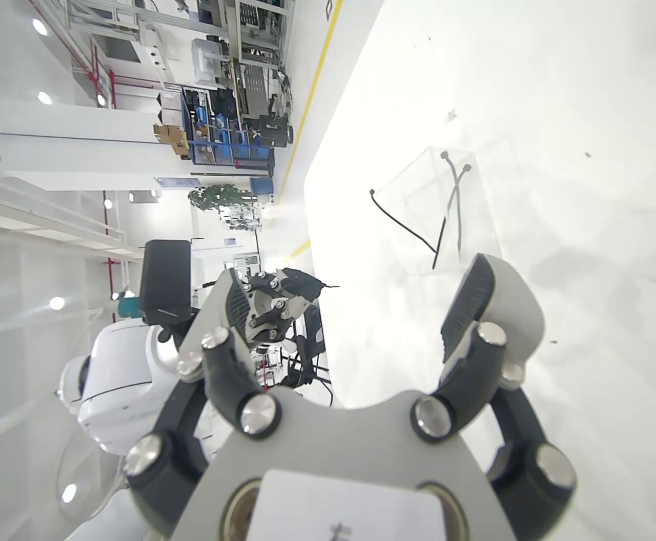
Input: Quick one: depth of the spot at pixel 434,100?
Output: Estimated at 207mm.
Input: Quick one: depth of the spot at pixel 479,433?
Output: Estimated at 195mm.
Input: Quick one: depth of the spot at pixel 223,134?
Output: Estimated at 4302mm.
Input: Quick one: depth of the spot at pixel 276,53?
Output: Estimated at 3387mm.
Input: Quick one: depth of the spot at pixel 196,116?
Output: Estimated at 4105mm.
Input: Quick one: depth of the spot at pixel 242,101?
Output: Estimated at 3522mm.
